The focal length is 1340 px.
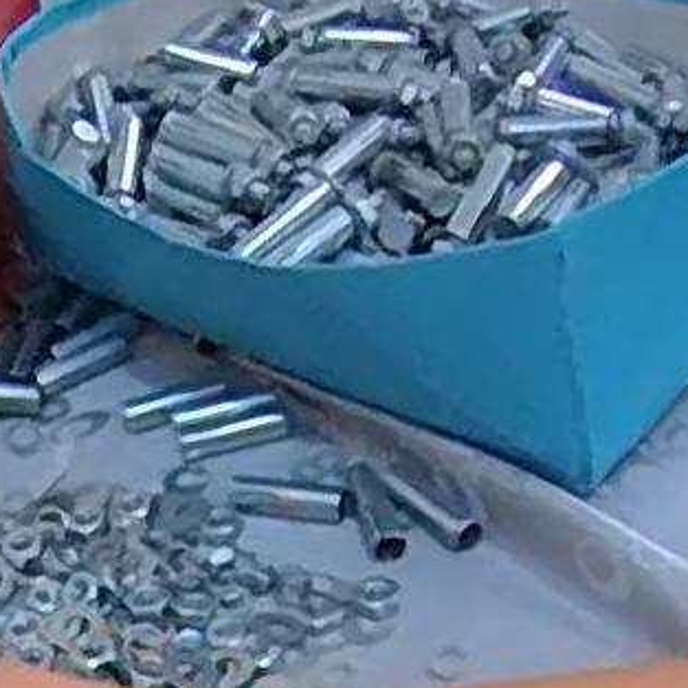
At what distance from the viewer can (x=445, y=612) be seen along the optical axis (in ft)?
1.332

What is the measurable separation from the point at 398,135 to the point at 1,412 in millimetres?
183

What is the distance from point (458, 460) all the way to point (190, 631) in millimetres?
103

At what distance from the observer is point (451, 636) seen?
0.398m

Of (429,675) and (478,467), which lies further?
(478,467)

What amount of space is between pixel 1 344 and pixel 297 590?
18.3 cm

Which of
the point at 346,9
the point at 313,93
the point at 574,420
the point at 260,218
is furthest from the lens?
the point at 346,9

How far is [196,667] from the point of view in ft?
1.284

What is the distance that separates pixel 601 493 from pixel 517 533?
1.43 inches

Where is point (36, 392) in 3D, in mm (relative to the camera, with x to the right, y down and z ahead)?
(-117, 19, 515)

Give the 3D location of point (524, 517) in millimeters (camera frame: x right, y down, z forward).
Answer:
(57, 55, 421)

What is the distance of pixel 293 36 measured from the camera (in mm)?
598

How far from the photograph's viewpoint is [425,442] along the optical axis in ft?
1.455

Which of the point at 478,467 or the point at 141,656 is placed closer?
the point at 141,656

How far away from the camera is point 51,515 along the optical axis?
457 mm

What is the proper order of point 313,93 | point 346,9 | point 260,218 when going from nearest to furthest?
point 260,218 < point 313,93 < point 346,9

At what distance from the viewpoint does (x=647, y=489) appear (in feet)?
1.442

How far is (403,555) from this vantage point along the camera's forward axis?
1.393 feet

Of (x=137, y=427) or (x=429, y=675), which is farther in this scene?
(x=137, y=427)

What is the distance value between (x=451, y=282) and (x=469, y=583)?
94 millimetres

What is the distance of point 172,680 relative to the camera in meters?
0.384

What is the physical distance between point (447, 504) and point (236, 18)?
0.297m

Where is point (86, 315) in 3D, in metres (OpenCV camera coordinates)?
(-0.103, -0.011, 0.542)
